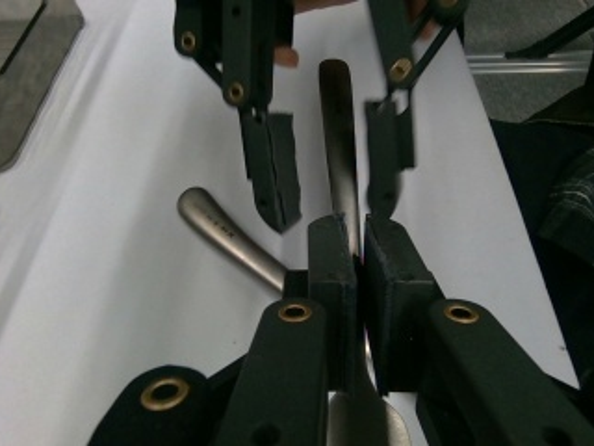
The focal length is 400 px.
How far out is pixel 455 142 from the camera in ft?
0.685

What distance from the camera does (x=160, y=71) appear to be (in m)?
0.261

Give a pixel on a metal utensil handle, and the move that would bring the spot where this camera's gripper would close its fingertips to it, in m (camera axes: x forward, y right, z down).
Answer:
[338,140], offset (0.017, -0.002, -0.034)

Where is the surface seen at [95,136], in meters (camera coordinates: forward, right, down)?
(0.234, -0.114, -0.049)

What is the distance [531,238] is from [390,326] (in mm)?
216

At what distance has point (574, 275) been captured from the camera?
0.231 metres

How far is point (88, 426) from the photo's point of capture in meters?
0.151

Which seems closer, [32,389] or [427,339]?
[427,339]

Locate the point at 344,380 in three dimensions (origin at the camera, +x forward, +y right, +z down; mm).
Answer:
(82, 10, 32)

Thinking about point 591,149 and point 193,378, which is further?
point 591,149

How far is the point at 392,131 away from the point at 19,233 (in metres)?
0.186

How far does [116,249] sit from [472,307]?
16.8cm

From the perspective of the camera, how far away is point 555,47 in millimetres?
1241

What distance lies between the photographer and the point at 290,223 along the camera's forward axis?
0.143 m

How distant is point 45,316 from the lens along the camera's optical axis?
177mm

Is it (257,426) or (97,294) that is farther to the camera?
(97,294)

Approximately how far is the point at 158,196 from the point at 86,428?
0.346 feet

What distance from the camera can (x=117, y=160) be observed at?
0.223 m
